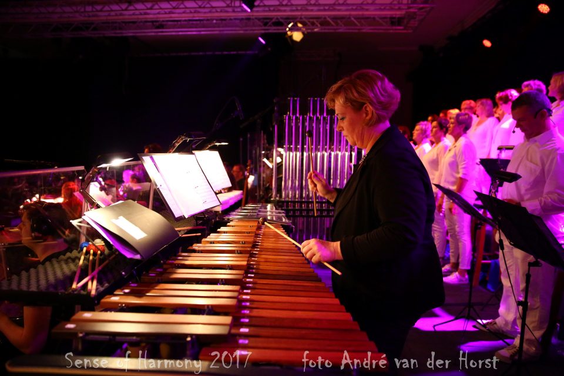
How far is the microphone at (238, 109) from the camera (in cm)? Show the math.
Edges: (237, 97), (241, 119)
True size parallel to the image plane ~ 20.9 cm
Size in the image = sqrt((241 - 237)**2 + (119 - 97)**2) = 22 px
Focal length ~ 390 px
Depth = focal length * true size / size in the image = 390 * 20.9 / 22 = 370.5 cm
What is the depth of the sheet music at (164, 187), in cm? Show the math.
Edges: (144, 154), (178, 218)
True size parallel to the image plane ~ 45.5 cm
Size in the image = sqrt((178 - 144)**2 + (218 - 154)**2) = 72 px
Depth = focal length * true size / size in the image = 390 * 45.5 / 72 = 246.5 cm
